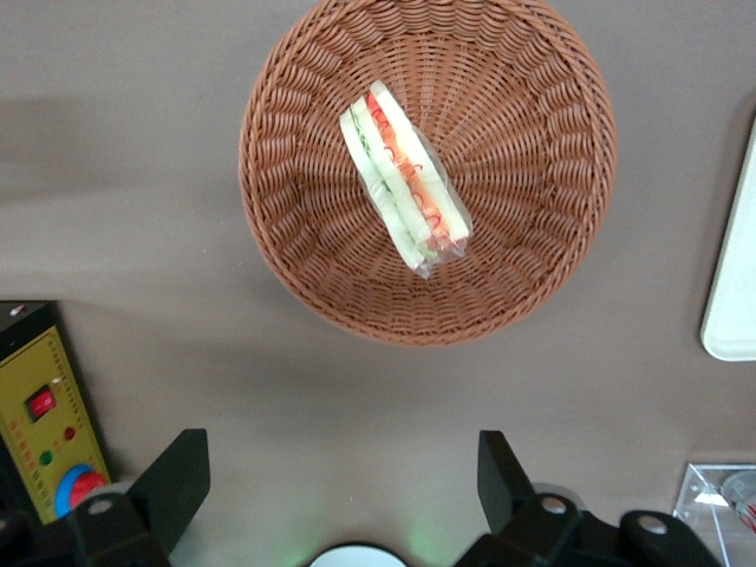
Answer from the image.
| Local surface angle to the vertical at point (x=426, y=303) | 31° |
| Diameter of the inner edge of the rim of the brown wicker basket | 27.5 cm |
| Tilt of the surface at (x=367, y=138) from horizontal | 50° |
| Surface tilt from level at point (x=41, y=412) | 90° |
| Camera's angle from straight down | 24° |
